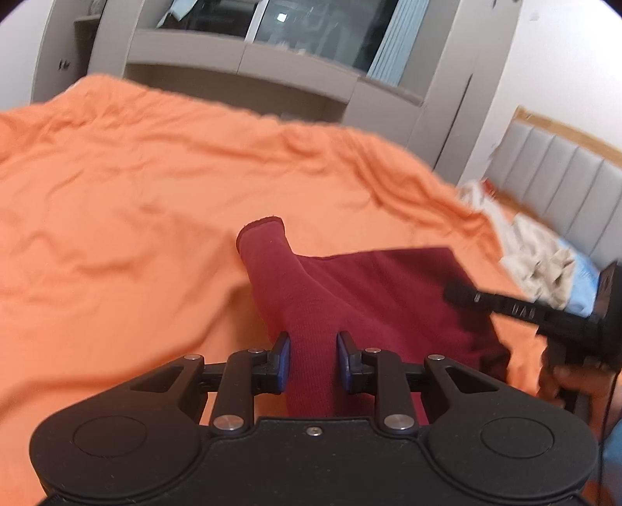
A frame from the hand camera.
Range to the surface at (184, 264)? Write numbers in words.
Answer:
Thirty-three centimetres
Work out whether the surface at (139, 366) or the surface at (510, 88) is the more distant one.
Answer:
The surface at (510, 88)
Need to know the nearer one: the surface at (161, 197) or the surface at (516, 250).
Answer:
The surface at (161, 197)
Which one's nearer, the surface at (171, 92) or the surface at (219, 148)?
Answer:
The surface at (219, 148)
The surface at (516, 250) is how far from the surface at (184, 264)? Write numbers in words.
Answer:
Eighty-six centimetres
